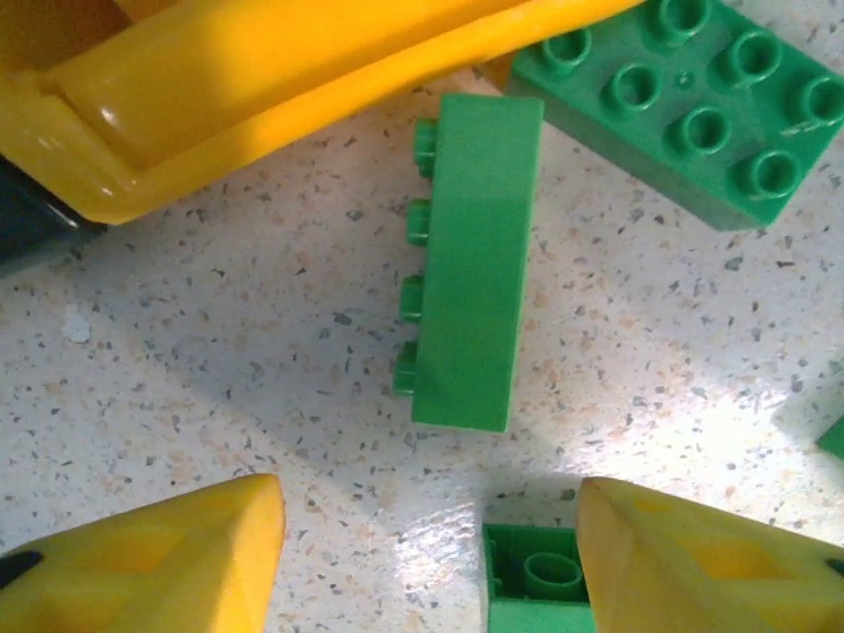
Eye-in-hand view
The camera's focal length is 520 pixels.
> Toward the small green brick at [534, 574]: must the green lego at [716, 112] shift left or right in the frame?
left
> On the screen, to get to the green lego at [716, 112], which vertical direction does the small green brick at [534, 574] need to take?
up
